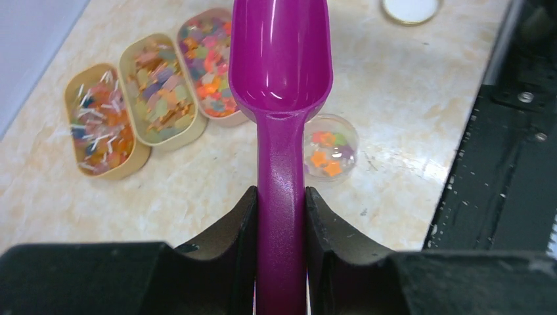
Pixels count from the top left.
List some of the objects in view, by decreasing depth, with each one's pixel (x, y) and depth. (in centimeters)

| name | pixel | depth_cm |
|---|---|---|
| orange star candy | [190, 42] | 44.6 |
| clear plastic bowl | [331, 142] | 39.7 |
| orange star candy | [318, 159] | 39.2 |
| orange star candy | [333, 168] | 38.5 |

